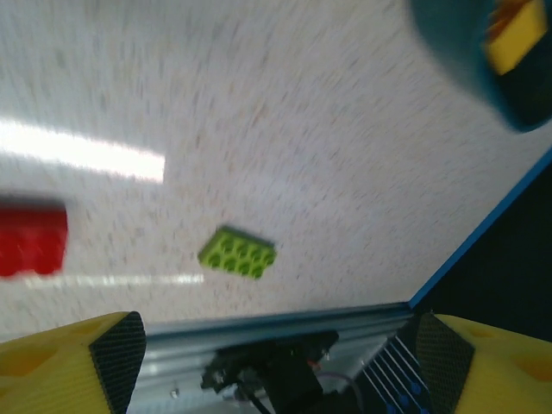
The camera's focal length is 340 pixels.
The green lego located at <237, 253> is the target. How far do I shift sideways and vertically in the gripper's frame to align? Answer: Left by 34 millimetres, down by 77 millimetres.
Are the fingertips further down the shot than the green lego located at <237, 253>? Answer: Yes.
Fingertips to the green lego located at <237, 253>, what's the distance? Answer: 169 millimetres.
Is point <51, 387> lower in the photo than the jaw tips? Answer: Yes.
